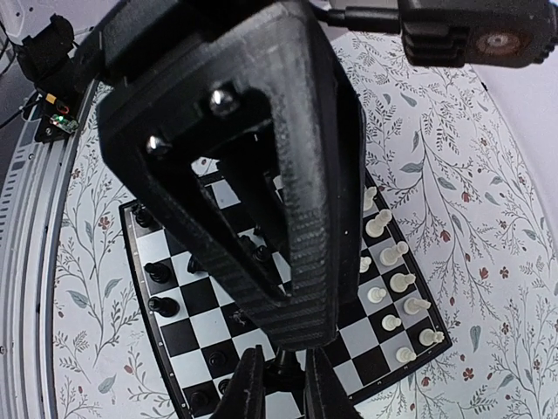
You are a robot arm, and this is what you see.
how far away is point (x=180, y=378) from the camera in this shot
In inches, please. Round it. 9 inches.
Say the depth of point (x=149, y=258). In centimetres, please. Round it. 28 centimetres.
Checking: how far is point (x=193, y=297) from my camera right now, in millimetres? 267 millimetres.
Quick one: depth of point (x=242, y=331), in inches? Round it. 10 inches.
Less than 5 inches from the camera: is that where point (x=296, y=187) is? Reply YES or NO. YES.
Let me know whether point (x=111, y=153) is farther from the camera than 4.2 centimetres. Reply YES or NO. YES.
